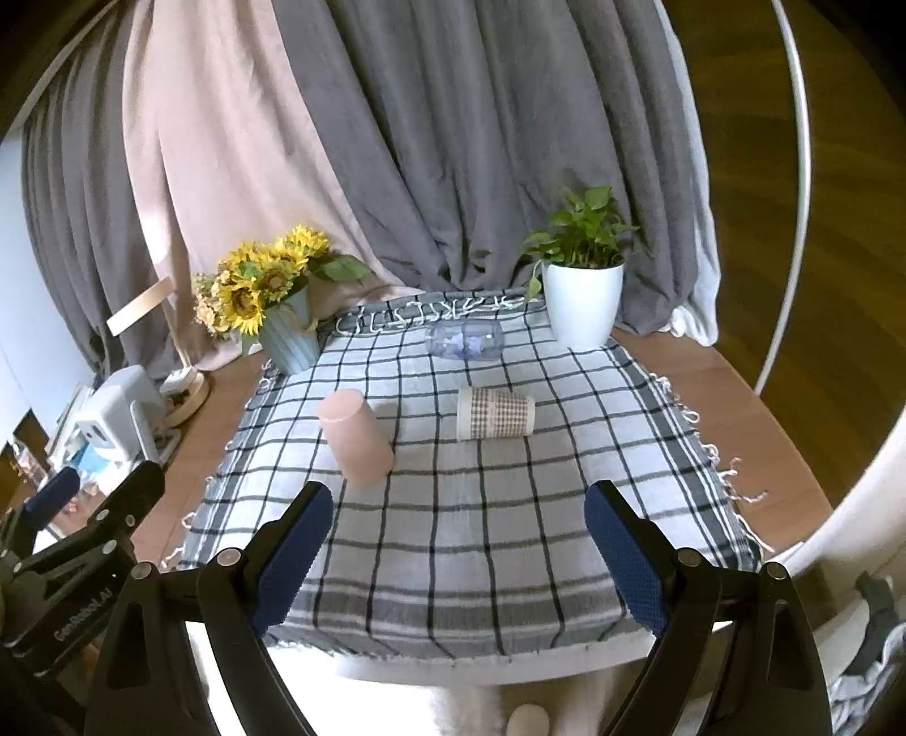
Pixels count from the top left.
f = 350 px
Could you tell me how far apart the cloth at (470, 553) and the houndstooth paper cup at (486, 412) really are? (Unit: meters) 0.164
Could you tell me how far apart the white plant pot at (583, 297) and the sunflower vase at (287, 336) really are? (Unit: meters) 0.521
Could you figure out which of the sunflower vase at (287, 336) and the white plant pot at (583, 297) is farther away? sunflower vase
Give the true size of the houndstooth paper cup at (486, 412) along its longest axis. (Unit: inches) 3.7
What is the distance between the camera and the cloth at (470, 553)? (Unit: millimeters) 323
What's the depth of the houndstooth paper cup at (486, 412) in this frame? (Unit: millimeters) 409
